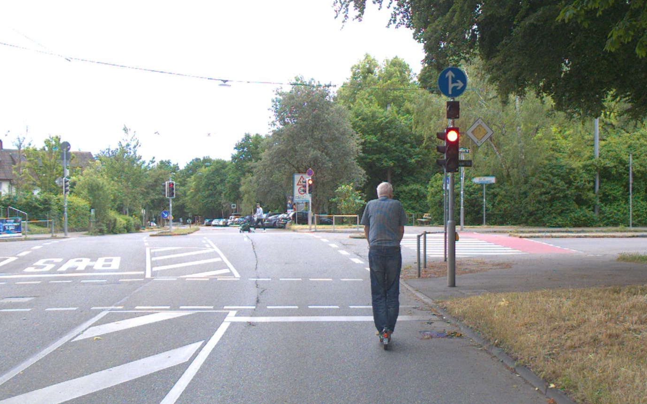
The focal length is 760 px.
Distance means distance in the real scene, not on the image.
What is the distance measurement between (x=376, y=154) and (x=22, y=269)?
154 ft

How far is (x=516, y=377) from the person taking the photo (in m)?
7.25

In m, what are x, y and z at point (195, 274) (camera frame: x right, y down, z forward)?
(-3.11, 1.67, 18.48)

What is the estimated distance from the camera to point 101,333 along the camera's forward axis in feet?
32.3

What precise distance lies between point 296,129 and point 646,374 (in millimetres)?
50047

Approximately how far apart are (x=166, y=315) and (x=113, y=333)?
1702mm

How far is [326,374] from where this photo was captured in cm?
736

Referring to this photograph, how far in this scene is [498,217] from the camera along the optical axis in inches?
1836

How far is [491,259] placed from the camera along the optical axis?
22.9 metres

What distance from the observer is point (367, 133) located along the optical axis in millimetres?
64806

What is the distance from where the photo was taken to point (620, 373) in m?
6.09

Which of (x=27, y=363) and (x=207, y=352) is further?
(x=207, y=352)

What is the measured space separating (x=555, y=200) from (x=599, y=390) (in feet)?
136

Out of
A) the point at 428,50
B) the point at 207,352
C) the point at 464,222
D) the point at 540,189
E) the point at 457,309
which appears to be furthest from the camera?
the point at 464,222

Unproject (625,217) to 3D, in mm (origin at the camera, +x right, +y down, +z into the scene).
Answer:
(18449, 930, 45439)

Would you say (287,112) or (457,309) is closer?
(457,309)

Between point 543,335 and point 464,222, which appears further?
point 464,222

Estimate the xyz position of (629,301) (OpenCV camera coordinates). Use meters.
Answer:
(3.96, 1.22, 9.60)

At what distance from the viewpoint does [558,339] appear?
781cm

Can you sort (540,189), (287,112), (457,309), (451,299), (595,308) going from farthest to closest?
(287,112), (540,189), (451,299), (457,309), (595,308)

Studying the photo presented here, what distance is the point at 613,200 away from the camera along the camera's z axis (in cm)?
4601

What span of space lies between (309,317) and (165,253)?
49.9 ft

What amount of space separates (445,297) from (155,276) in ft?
26.1
